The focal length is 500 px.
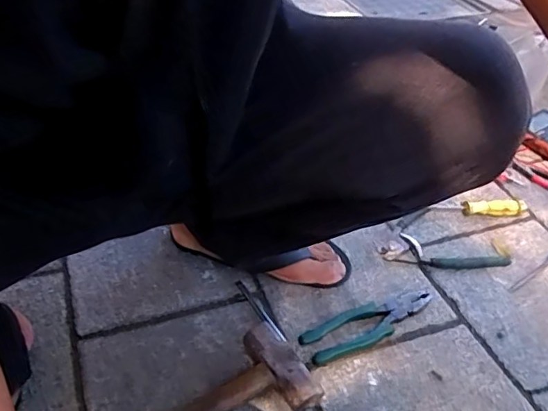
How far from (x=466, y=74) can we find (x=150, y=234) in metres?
0.52

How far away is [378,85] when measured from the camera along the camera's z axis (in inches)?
15.24

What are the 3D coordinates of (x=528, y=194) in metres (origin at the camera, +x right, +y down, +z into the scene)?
(0.443, -0.019, 0.905)

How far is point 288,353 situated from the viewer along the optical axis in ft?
1.93

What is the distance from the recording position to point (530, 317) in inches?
27.93

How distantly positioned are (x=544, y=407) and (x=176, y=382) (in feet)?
1.42

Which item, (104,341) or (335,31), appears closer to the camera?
(335,31)

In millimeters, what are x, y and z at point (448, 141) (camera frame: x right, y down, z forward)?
(126, -47, 373)

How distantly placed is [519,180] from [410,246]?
29.8cm

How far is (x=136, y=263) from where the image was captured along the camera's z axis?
709 millimetres

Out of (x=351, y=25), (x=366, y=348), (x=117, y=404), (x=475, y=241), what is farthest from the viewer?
(x=475, y=241)

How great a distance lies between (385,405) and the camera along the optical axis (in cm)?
59.2

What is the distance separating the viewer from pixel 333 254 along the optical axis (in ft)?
2.39

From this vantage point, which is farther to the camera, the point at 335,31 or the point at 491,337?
the point at 491,337

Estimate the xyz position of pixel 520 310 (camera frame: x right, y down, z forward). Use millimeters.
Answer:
(339, 145, 716)

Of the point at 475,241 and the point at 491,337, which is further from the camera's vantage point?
the point at 475,241

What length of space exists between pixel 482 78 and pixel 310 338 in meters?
0.39

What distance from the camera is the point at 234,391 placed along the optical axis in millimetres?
555

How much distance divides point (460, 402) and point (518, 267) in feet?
0.87

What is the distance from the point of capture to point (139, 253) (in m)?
0.72

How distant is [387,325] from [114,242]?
402 millimetres

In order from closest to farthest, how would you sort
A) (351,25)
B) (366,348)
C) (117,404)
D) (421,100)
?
(421,100)
(351,25)
(117,404)
(366,348)

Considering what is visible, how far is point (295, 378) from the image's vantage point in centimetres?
56.3
